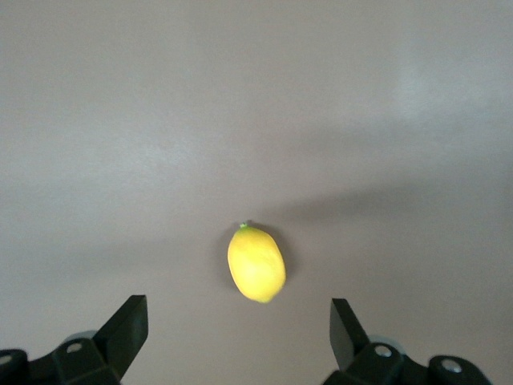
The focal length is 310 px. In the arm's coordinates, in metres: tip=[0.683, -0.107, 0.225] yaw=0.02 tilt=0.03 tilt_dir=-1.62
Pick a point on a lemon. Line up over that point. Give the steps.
Lemon: pixel (255, 261)
Where the gripper would land: (251, 226)
Gap right in the picture: about 0.005 m
Gap up in the picture: about -0.031 m
Picture right, in the arm's axes = (cos(yaw), sin(yaw)) = (cos(0.02), sin(0.02)) = (1.000, 0.020)
Picture up, in the arm's axes = (-sin(yaw), cos(yaw)) = (-0.020, 1.000)
Move = gap right * picture right + gap up * picture up = 0.005 * (1.000, 0.020) + (-0.031) * (-0.020, 1.000) = (0.006, -0.031) m
Target = tip + move = (0.683, -0.107) + (0.006, -0.031) = (0.689, -0.138) m
Distance to move = sqrt(0.006^2 + (-0.031)^2) = 0.032 m
Lined up before the move (within 0.02 m)? 0.032 >= 0.02, so no
